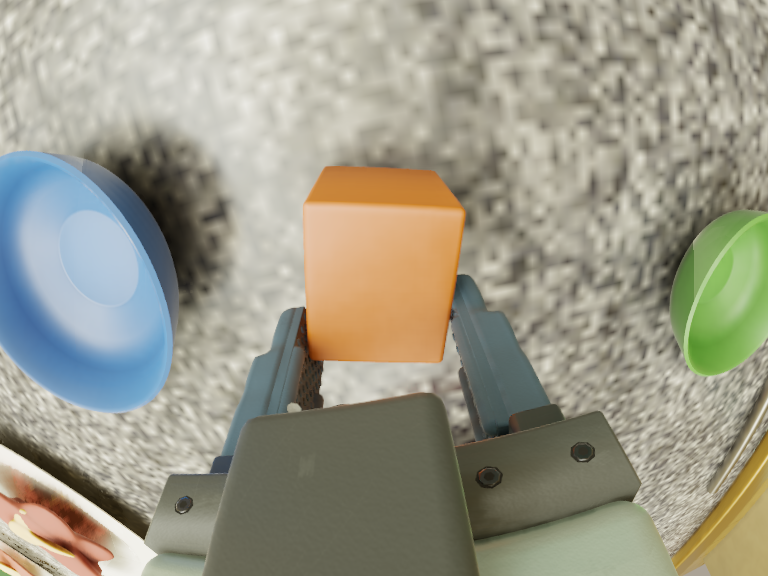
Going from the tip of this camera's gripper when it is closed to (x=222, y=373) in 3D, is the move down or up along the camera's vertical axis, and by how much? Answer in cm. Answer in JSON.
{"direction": "down", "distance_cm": 3.9}

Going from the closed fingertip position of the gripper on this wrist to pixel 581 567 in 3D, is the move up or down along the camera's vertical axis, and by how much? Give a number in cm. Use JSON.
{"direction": "down", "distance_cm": 2.7}

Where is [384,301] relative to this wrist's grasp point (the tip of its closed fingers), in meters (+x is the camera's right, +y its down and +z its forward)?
(0.001, -0.009, -0.027)

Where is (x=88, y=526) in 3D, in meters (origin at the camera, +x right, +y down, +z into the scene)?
(-0.372, 0.300, 0.334)

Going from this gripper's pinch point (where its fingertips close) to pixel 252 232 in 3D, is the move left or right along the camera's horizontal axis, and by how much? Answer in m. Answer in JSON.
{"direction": "left", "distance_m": 0.062}

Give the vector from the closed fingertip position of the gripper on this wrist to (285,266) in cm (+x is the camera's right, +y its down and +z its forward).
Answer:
(-4.7, -2.4, 3.3)

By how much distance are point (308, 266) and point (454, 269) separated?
0.154ft

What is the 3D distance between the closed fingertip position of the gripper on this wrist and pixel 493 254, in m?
0.072

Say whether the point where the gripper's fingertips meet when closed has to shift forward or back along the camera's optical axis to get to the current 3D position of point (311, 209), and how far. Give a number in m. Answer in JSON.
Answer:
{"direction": "back", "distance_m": 0.043}

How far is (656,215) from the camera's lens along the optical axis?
0.182m

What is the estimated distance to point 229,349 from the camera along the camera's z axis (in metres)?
0.214

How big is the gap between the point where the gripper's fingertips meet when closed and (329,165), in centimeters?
7.2

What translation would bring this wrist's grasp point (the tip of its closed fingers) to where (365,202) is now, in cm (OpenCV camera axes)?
(-0.4, -3.9, -4.2)

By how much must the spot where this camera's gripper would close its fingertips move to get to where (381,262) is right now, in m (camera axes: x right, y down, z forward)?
(0.000, -0.021, -0.034)

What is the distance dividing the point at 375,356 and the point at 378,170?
7.6 centimetres

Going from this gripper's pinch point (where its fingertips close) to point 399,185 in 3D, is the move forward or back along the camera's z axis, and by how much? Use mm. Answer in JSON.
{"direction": "back", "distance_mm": 20}

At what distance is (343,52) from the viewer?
14.4cm

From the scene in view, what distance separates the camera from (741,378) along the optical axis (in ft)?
0.846

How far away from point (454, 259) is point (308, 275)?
4.7 centimetres

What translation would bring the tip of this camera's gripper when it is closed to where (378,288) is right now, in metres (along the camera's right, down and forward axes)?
(-0.001, -0.013, -0.029)
